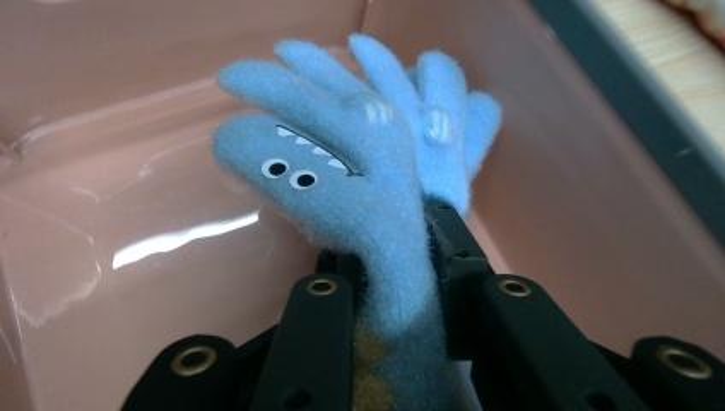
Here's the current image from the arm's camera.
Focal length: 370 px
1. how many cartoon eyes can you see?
there are two cartoon eyes.
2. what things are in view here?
there's a pair of fuzzy gloves with a monster face, a shiny pink bin around them, and the black gripper jaws.
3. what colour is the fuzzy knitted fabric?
it's light blue.
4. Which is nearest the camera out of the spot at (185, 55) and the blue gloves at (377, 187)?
the blue gloves at (377, 187)
